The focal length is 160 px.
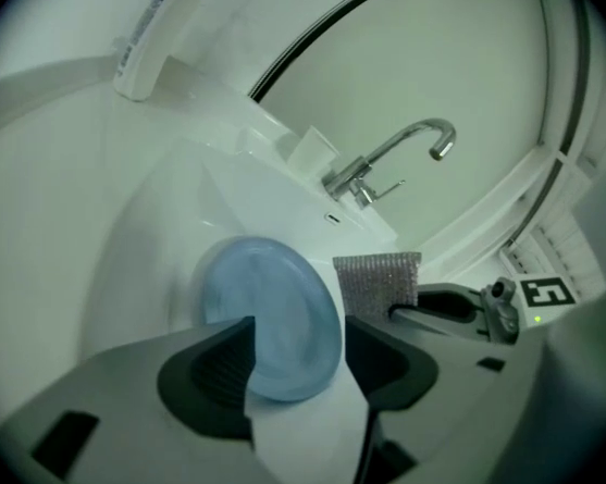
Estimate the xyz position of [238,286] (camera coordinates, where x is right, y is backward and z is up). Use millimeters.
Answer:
(-90, -217, -63)

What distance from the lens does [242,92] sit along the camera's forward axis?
205mm

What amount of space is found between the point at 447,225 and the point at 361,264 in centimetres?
153.1

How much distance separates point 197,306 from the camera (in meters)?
0.163

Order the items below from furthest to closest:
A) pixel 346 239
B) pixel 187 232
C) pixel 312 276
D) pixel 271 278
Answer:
1. pixel 346 239
2. pixel 312 276
3. pixel 271 278
4. pixel 187 232

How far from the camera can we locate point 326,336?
26.8 centimetres

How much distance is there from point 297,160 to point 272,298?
0.759ft

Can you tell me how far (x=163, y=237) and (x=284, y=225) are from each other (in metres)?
0.200

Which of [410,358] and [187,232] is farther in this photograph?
[187,232]

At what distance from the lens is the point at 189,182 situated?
18.0cm

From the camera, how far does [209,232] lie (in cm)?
22.9

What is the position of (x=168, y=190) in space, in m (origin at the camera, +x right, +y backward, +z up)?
(-0.152, -0.150, 0.057)

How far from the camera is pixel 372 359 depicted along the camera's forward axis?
0.062 metres

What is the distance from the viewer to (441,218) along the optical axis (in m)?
0.995

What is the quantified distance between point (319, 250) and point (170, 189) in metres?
0.324

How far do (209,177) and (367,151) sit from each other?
0.516m

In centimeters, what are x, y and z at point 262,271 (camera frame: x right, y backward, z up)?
(-6.5, -26.1, -4.8)

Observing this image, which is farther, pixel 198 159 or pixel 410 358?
pixel 198 159

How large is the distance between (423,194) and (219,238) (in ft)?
3.138

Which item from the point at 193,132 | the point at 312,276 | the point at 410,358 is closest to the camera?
the point at 410,358

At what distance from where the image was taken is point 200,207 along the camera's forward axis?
0.215 meters

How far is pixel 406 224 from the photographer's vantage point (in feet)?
3.037

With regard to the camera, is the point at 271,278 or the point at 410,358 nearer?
the point at 410,358
